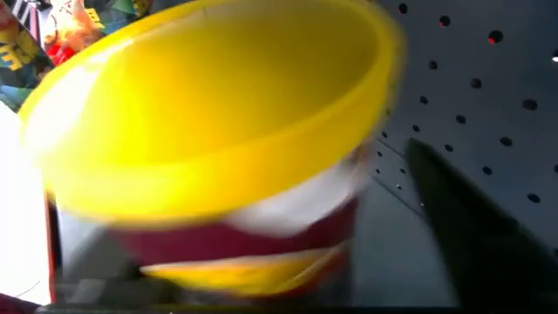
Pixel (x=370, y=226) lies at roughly 24.3 centimetres from the camera.
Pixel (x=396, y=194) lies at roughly 25.6 centimetres from the camera.
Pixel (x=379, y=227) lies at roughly 24.1 centimetres from the camera.
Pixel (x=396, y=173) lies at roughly 24.4 centimetres from the camera.
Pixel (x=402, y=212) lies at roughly 24.7 centimetres from the camera.
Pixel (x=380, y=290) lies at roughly 20.9 centimetres from the camera.
